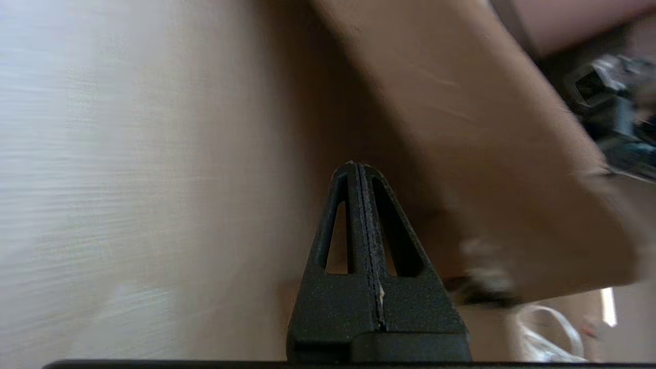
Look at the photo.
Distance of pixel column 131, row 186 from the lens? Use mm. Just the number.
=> 133
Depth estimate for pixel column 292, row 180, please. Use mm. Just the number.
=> 201
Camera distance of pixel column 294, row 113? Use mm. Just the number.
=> 214
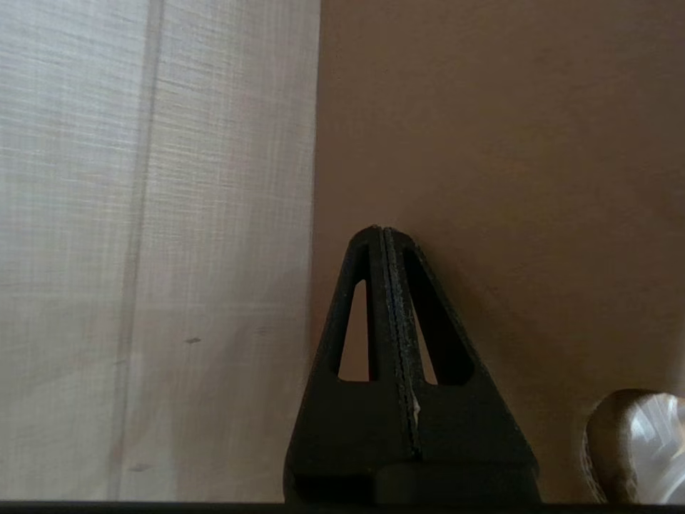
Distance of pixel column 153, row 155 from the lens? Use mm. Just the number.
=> 136
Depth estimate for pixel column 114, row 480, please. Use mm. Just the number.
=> 153
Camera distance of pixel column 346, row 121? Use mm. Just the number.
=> 151
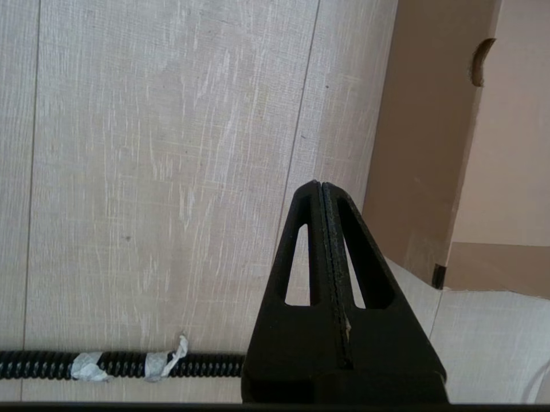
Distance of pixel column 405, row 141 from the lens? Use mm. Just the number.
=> 296
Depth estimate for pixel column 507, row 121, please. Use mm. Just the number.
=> 366
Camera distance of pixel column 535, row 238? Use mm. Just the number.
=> 407
